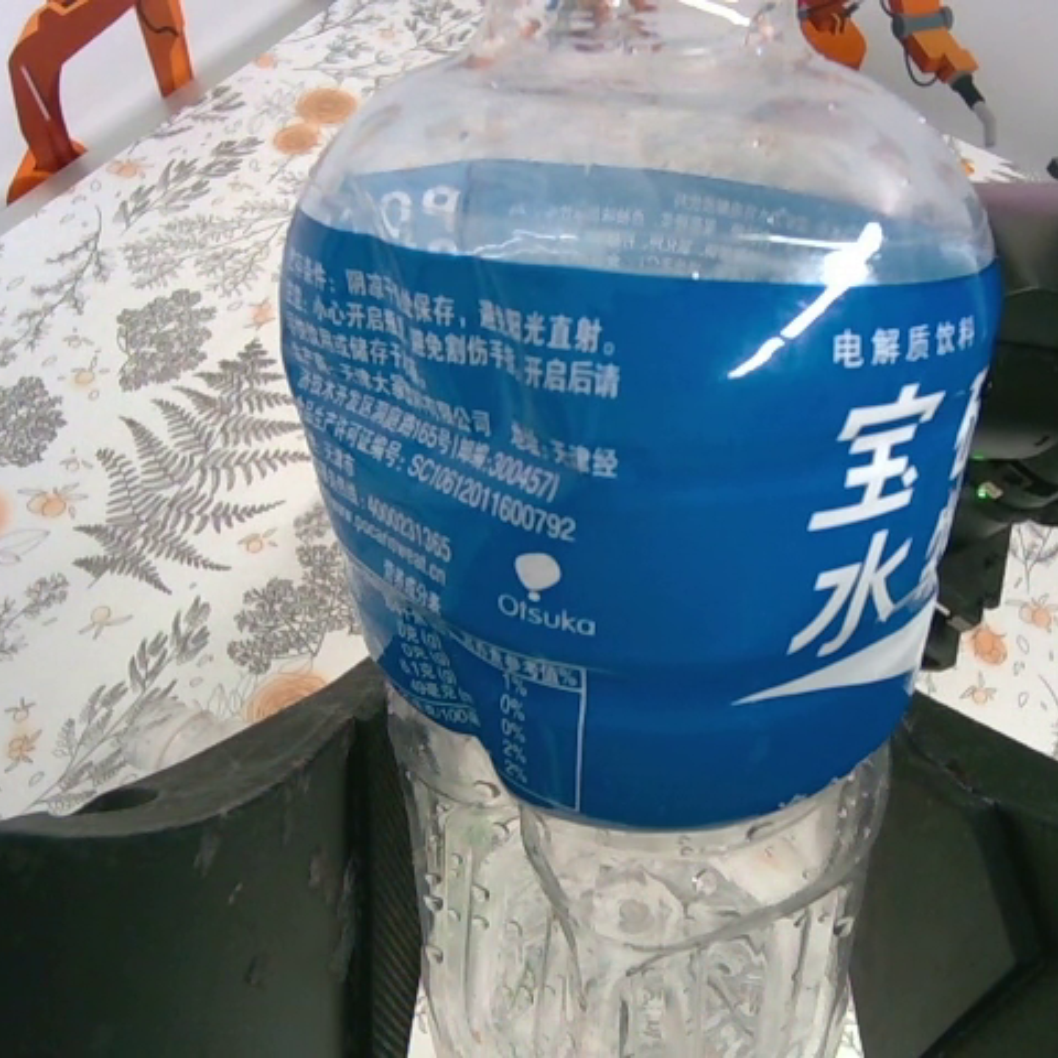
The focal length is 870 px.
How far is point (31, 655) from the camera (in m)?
0.385
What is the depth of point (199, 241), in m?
0.518
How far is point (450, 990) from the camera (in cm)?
11.2
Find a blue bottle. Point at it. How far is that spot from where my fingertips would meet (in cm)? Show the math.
Where the fingertips would meet: at (629, 640), depth ~ 14.9 cm
Blue bottle: at (631, 508), depth ~ 5.9 cm
Forward = object depth - fingertip depth = 5.9 - 14.9 = -9.0 cm
Right of the fingertips ~ -0.1 cm
Down from the fingertips ~ -2.0 cm
Distance = sqrt(forward**2 + right**2 + down**2) = sqrt((-9.0)**2 + (-0.1)**2 + (-2.0)**2) = 9.2 cm
